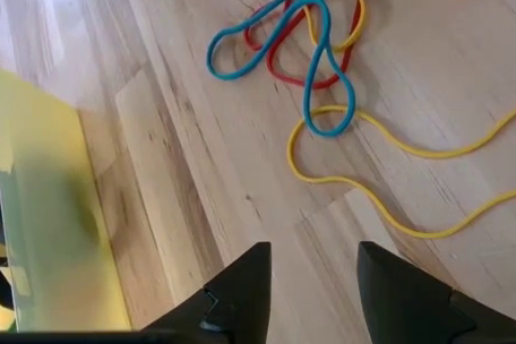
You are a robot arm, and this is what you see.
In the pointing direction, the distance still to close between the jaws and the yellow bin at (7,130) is 13.3 centimeters.
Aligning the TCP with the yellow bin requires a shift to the left.
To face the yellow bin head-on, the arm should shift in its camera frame up.
